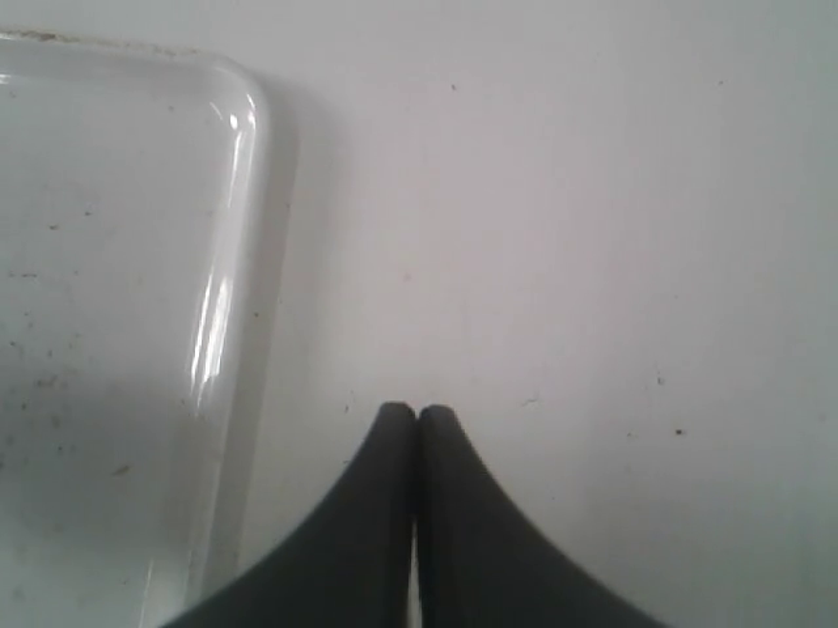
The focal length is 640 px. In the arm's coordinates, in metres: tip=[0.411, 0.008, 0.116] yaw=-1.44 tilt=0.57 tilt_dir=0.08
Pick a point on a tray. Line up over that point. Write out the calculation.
Tray: at (132, 144)
Going straight down, the gripper lands at: (398, 442)
Offset right in the picture: about -0.101 m
Offset up in the picture: about 0.107 m
Picture right, in the arm's axes = (cos(yaw), sin(yaw)) = (cos(-1.44), sin(-1.44)) = (0.130, -0.991)
Picture up, in the arm's axes = (-sin(yaw), cos(yaw)) = (0.991, 0.130)
Move = offset right * picture right + offset up * picture up = -0.101 * (0.130, -0.991) + 0.107 * (0.991, 0.130) = (0.093, 0.114) m
Goal = tip + move = (0.411, 0.008) + (0.093, 0.114) = (0.504, 0.122) m
Length of the move = sqrt(0.093^2 + 0.114^2) = 0.147 m
Lined up to begin with (within 0.02 m)? 0.147 >= 0.02, so no
